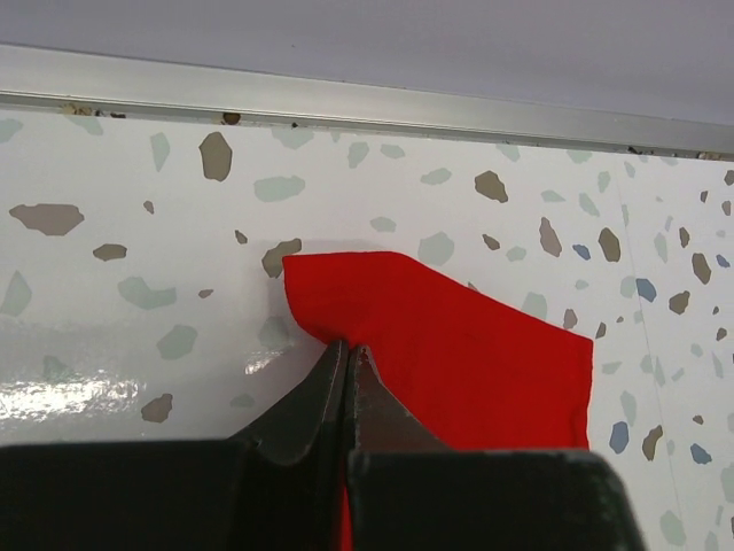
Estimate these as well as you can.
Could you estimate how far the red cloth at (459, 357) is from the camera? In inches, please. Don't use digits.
Eight inches
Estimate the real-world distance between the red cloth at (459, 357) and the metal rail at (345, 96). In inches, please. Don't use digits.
Five inches
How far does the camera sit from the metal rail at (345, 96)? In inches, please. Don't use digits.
Nine inches
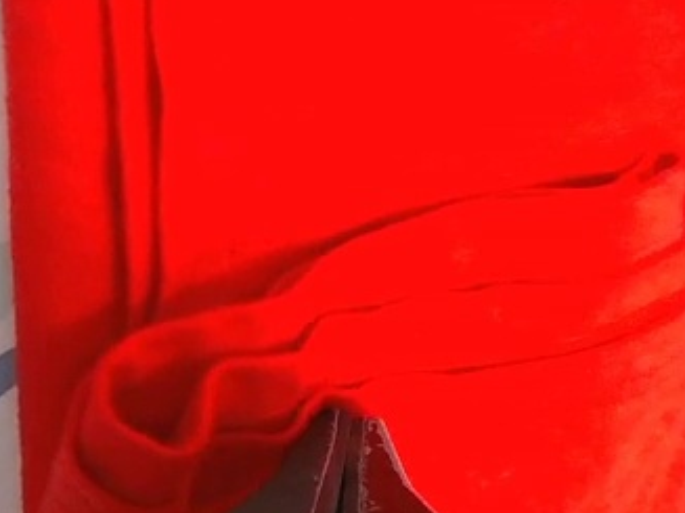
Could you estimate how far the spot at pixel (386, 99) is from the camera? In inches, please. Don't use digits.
Five inches
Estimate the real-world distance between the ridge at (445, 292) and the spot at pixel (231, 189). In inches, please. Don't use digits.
Two inches
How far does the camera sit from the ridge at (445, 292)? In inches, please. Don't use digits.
Six inches
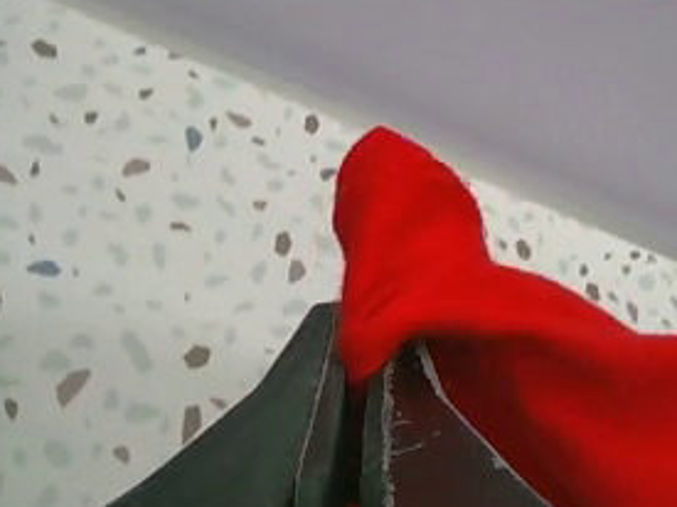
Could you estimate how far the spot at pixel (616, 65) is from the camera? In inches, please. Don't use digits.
Twenty-nine inches
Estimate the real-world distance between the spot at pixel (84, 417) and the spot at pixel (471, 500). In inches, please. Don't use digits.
Twenty-one inches
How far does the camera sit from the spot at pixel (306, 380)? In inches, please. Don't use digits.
Four inches
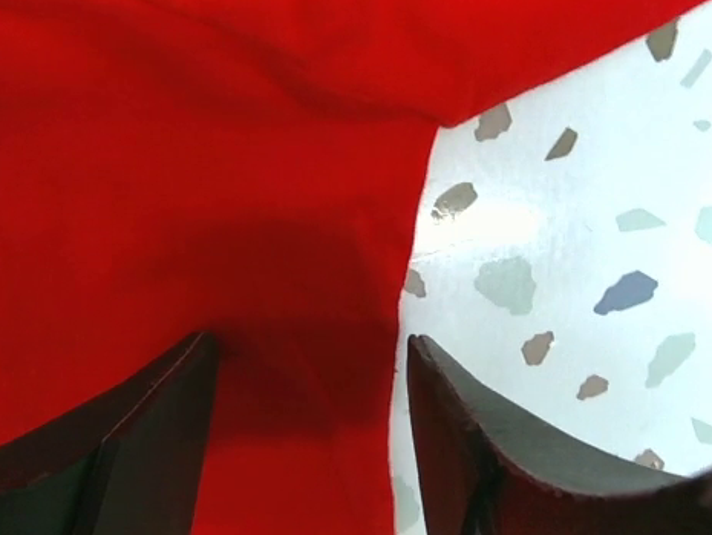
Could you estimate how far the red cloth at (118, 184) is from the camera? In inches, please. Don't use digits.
Five inches
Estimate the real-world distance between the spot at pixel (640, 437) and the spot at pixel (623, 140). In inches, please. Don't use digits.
Four inches
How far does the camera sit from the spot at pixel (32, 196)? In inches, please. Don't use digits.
Five inches
